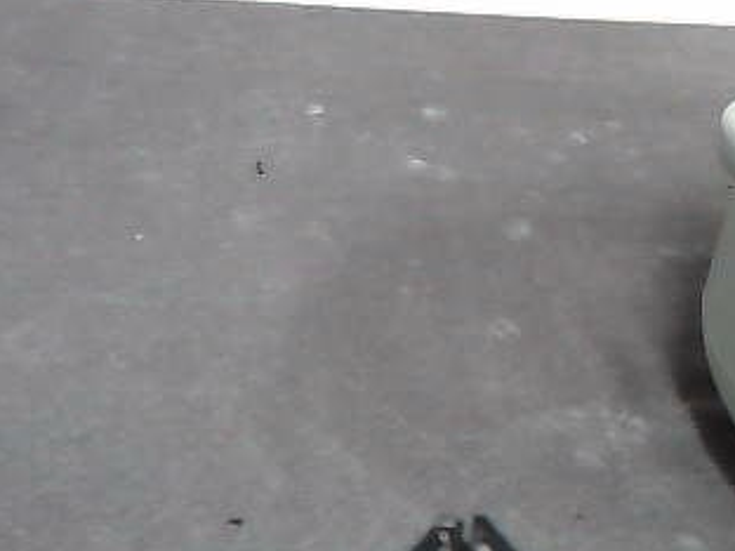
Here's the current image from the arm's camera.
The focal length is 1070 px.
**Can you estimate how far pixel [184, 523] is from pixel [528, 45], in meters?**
0.497

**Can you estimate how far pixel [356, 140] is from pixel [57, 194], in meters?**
0.154

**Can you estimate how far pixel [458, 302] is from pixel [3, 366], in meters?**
0.167

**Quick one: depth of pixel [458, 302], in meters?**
0.423

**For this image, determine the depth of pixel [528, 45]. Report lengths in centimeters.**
72.0

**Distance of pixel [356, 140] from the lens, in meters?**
0.563

